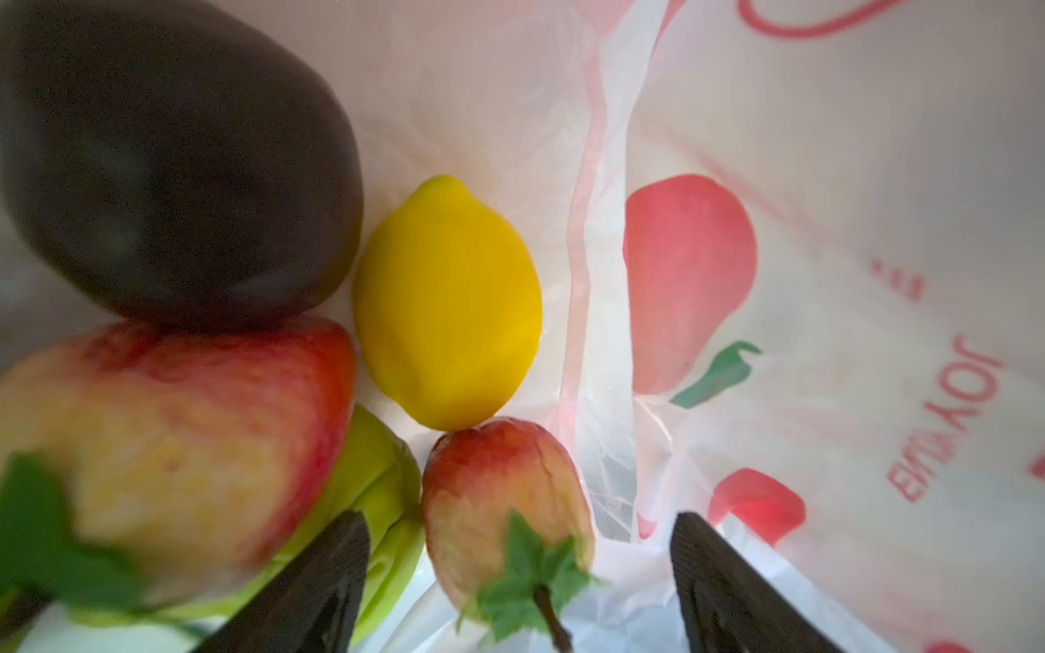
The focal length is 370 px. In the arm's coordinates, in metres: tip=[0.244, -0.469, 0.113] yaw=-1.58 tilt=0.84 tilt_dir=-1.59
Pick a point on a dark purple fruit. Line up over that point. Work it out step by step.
Dark purple fruit: pixel (179, 159)
Spot straight below the gripper: (497, 509)
Gap right in the image ≈ -0.036 m
Gap up in the image ≈ 0.084 m
Image right, in the arm's axes = (cos(yaw), sin(yaw)) = (cos(-1.58), sin(-1.58)) = (-0.009, -1.000)
Image up, in the arm's axes = (-sin(yaw), cos(yaw)) = (1.000, -0.009)
Move = gap right × image right + gap up × image up = -0.036 × (-0.009, -1.000) + 0.084 × (1.000, -0.009) = (0.084, 0.035) m
Target = tip + move = (0.244, -0.469) + (0.084, 0.035) = (0.328, -0.434) m
Length of the move = √(0.084² + 0.035²) = 0.091 m
Already lined up (within 0.02 m)? 0.091 ≥ 0.02, so no
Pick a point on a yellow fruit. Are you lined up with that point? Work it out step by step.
Yellow fruit: pixel (441, 232)
Spot straight below the gripper: (497, 509)
Gap right in the image ≈ 0.019 m (measured parallel to the ground, though from here the point appears left of the landing spot)
Gap up in the image ≈ 0.061 m
Image right, in the arm's axes = (cos(yaw), sin(yaw)) = (cos(-1.58), sin(-1.58)) = (-0.009, -1.000)
Image up, in the arm's axes = (-sin(yaw), cos(yaw)) = (1.000, -0.009)
Move = gap right × image right + gap up × image up = 0.019 × (-0.009, -1.000) + 0.061 × (1.000, -0.009) = (0.061, -0.020) m
Target = tip + move = (0.244, -0.469) + (0.061, -0.020) = (0.305, -0.489) m
Length of the move = √(0.061² + (-0.020)²) = 0.064 m
Lined up (within 0.02 m)? 0.064 ≥ 0.02, so no
